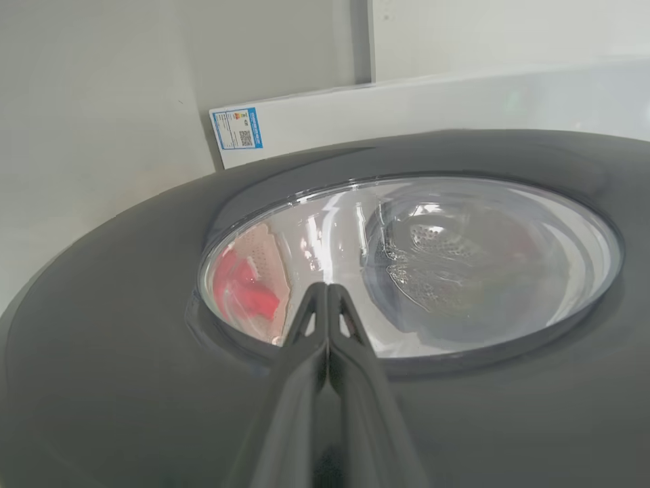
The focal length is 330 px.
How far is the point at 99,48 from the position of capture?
434 mm

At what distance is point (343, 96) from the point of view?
45.1cm

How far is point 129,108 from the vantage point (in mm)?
473

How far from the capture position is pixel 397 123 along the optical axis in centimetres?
44.1

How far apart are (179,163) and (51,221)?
0.667 feet

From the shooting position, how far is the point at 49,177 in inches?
15.51

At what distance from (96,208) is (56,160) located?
0.234ft

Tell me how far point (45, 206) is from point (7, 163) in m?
0.057

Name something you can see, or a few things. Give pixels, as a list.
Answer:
- blue sticker [236, 128]

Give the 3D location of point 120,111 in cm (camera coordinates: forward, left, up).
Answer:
(46.2, 28.2, 18.3)

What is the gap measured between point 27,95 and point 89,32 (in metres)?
0.120

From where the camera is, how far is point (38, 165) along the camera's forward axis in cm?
38.5

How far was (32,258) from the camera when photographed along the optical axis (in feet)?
1.261

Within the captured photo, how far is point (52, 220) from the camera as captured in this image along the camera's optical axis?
40.0 cm

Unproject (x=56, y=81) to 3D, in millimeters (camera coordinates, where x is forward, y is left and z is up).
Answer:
(394, 319, 193)
